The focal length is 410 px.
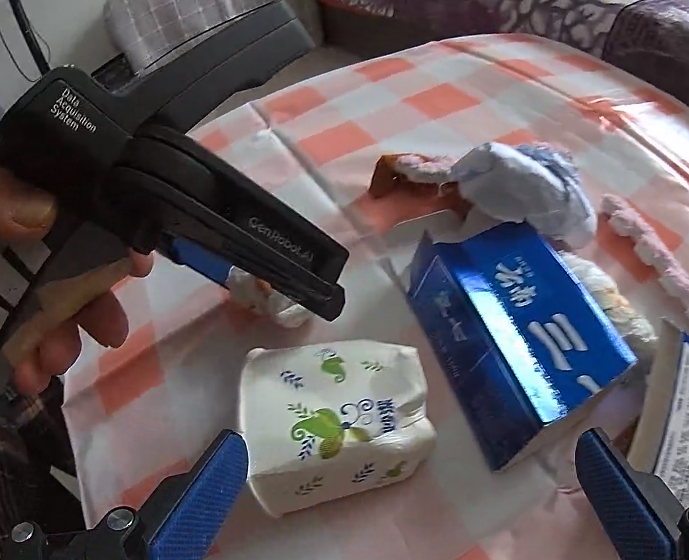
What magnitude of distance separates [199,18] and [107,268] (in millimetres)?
1323

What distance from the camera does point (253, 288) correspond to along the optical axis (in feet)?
0.752

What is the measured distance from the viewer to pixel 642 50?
351mm

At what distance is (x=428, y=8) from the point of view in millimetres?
693

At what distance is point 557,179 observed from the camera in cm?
19.2

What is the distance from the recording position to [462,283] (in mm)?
183

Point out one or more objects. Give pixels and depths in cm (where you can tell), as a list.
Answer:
- wad (270,298)
- blue carton (519,347): 15.8 cm

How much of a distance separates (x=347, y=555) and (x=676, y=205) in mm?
305

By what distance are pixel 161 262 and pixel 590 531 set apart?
33.1 cm

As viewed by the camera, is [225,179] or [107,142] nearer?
[107,142]

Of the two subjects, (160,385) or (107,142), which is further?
(160,385)

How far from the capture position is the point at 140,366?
24.4cm

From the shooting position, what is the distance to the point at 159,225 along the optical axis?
0.119 metres

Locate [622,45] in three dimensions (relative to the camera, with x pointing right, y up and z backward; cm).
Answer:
(34.2, 32.6, -37.3)

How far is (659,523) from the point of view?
0.170ft

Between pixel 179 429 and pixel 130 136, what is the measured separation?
6.64 inches

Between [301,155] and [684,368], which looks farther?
[301,155]

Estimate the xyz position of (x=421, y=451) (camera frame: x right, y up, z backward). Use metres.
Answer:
(0.030, -0.071, -0.155)
